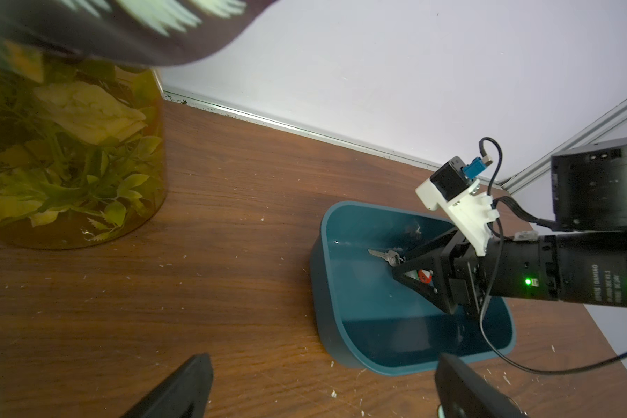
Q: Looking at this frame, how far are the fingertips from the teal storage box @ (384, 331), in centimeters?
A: 21.2cm
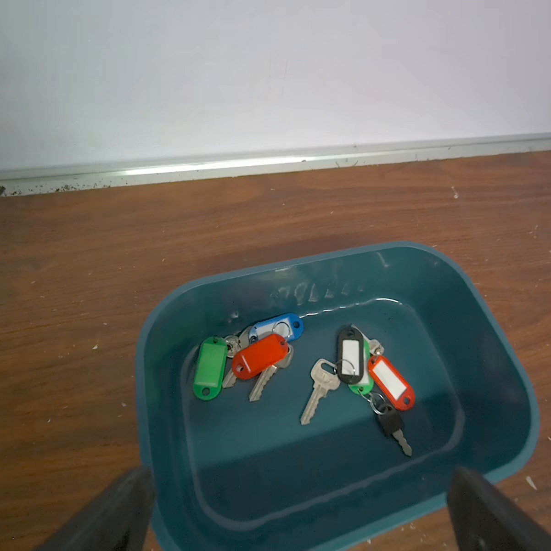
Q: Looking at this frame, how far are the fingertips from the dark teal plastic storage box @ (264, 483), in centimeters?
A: 14.6cm
